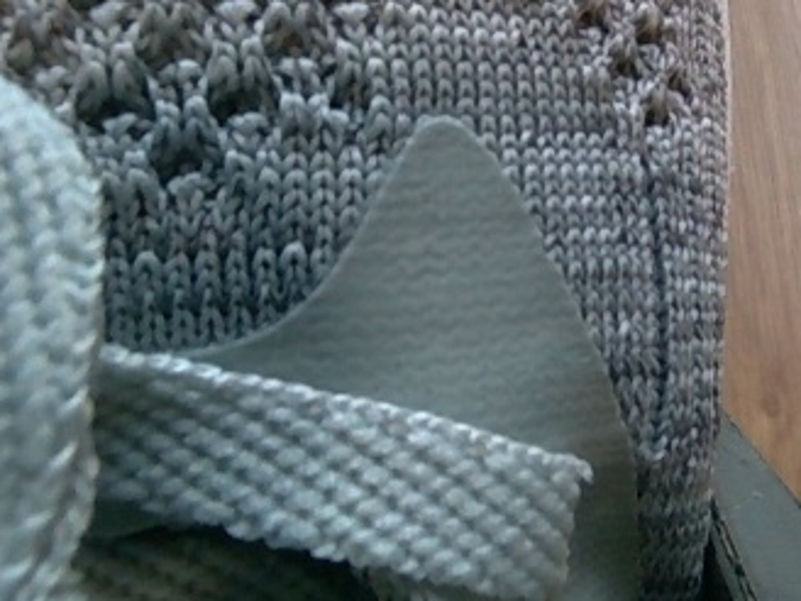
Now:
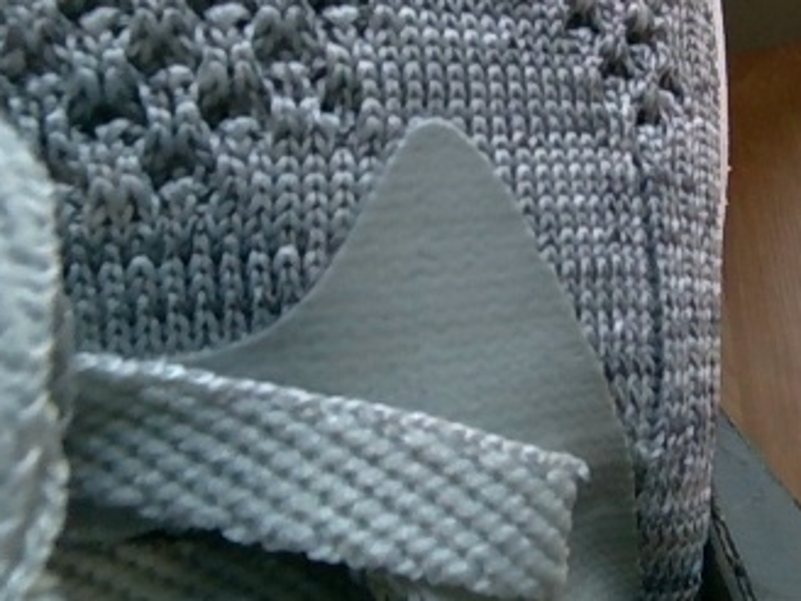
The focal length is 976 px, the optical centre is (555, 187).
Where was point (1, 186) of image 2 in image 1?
moved
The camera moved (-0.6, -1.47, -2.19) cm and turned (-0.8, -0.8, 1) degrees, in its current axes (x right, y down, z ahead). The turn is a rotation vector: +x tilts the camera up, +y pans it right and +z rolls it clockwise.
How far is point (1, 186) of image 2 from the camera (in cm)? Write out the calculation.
Match in image 1: it moved, so can't triangulate
Depth by eye ≈ 5.7 cm
